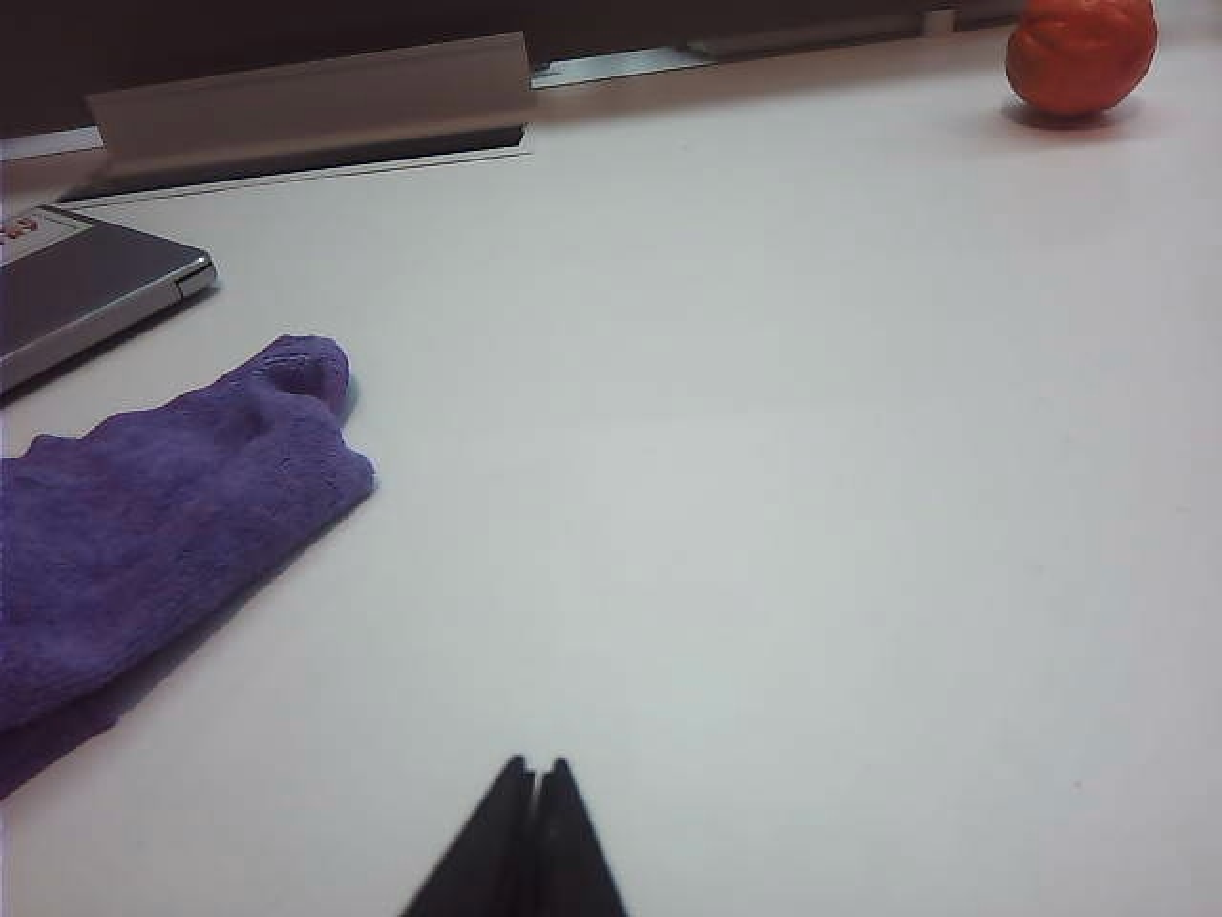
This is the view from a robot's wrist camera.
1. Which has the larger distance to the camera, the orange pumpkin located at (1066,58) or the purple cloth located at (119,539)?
orange pumpkin
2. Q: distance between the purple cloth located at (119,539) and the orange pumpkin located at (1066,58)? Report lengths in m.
0.550
